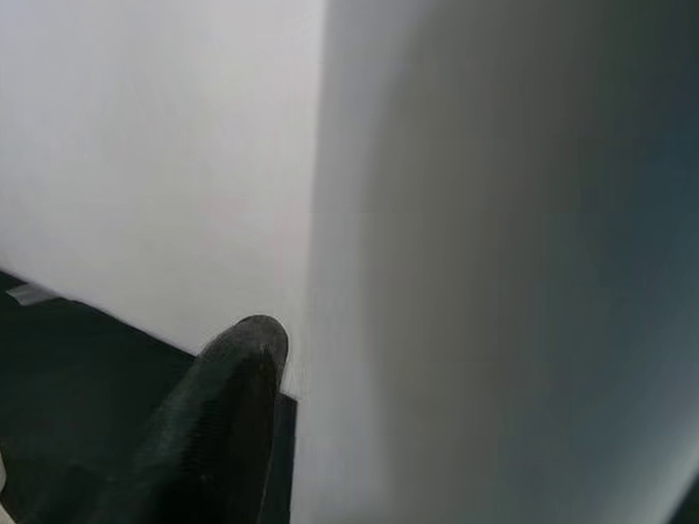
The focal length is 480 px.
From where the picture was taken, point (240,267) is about 45.1 cm away.
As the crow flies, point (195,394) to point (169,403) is 0.4 cm.
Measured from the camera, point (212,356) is 7.9 cm away.
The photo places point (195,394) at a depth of 7.0 cm.
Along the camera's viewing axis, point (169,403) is 7.0 cm out.
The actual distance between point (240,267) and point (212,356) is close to 38.0 cm.
